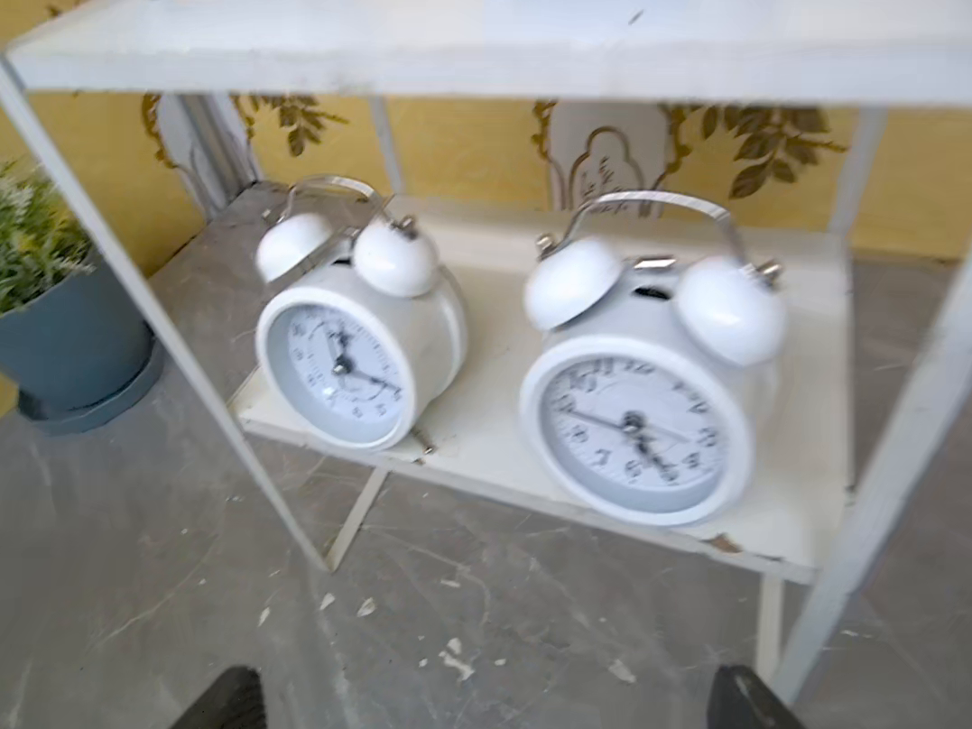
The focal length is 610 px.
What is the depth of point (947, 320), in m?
0.13
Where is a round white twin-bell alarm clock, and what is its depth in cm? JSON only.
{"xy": [650, 383], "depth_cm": 19.8}
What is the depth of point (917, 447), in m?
0.15
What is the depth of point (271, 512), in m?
0.47
